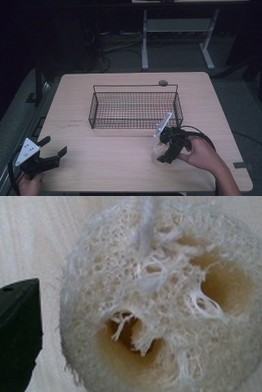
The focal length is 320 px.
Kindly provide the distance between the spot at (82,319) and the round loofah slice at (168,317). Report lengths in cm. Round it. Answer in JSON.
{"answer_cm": 2}
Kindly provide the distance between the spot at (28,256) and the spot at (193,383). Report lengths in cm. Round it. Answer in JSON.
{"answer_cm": 11}
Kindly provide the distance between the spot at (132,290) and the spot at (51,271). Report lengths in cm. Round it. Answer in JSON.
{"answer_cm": 9}
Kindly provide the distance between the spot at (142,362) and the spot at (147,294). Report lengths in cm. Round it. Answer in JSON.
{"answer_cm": 2}
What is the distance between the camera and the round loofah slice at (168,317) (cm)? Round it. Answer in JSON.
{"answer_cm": 8}
